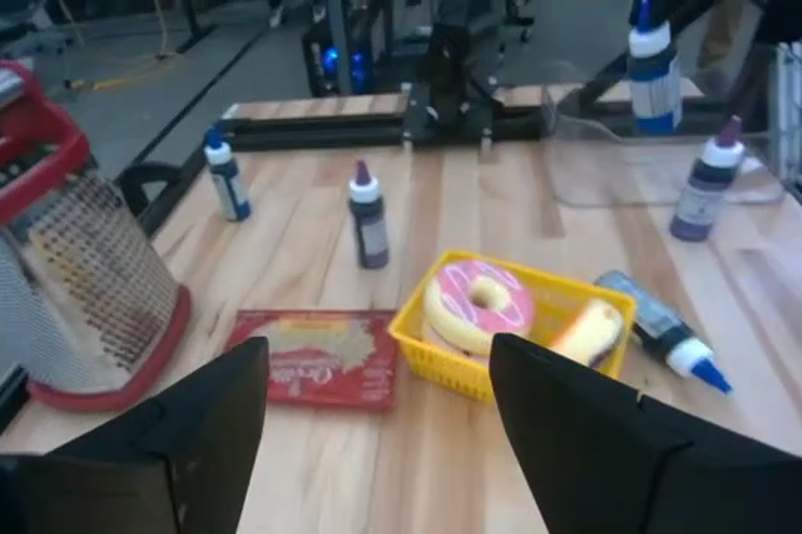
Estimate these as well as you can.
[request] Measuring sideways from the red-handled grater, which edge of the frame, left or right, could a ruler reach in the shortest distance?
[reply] left
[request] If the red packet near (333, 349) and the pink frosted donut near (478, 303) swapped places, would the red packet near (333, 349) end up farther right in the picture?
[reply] yes
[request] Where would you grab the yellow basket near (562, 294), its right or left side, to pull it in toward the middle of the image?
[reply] left
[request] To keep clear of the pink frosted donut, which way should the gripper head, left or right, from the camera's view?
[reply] left
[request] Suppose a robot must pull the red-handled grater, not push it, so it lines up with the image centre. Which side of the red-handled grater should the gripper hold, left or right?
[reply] right
